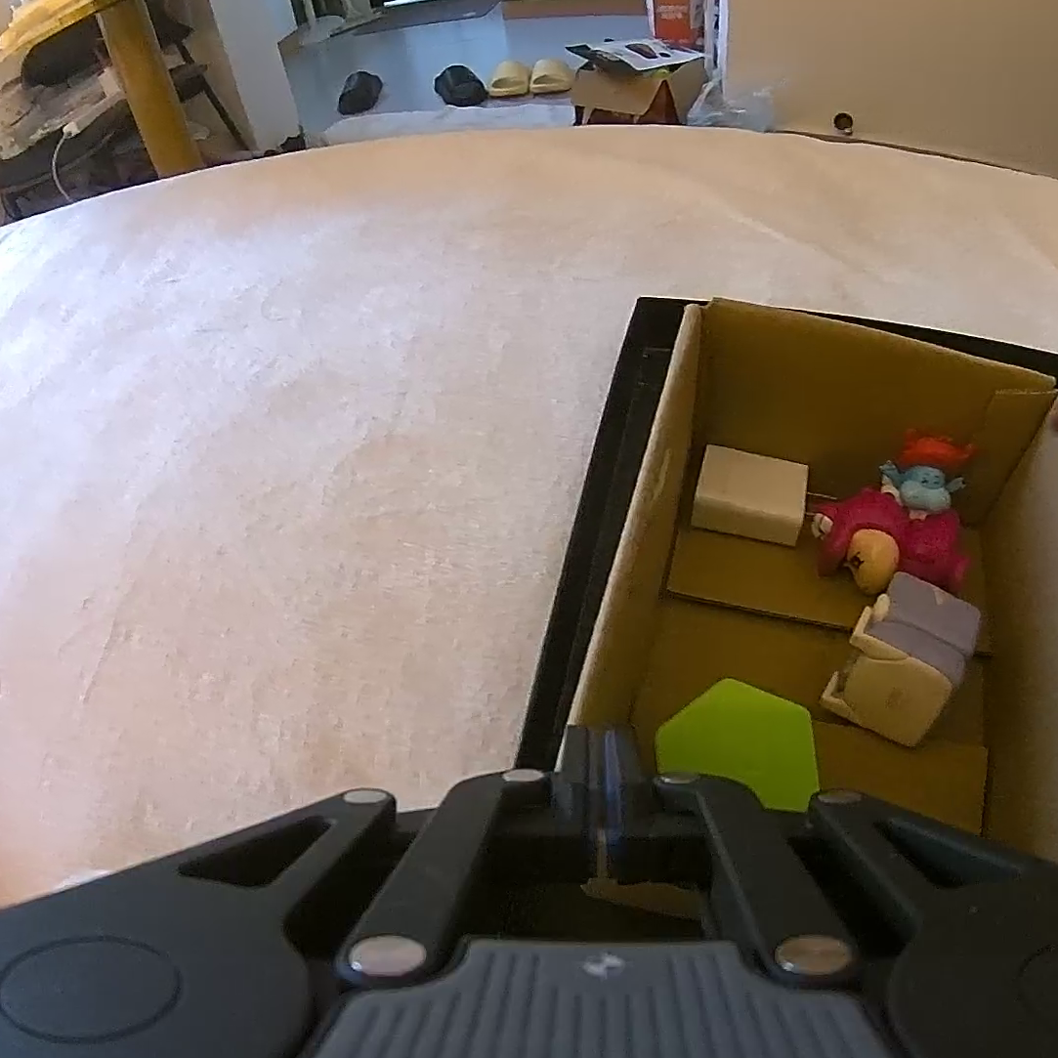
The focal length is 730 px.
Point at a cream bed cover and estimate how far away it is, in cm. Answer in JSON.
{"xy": [207, 478], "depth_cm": 37.0}
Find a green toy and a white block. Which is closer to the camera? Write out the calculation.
Green toy: pixel (744, 734), depth ≈ 20.7 cm
White block: pixel (749, 495), depth ≈ 30.0 cm
Depths: 20.7 < 30.0
Closer: green toy
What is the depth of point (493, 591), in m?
0.32
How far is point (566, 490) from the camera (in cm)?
34.6
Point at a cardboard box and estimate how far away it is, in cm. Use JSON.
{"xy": [657, 94], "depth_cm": 126.0}
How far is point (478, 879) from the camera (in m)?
0.08
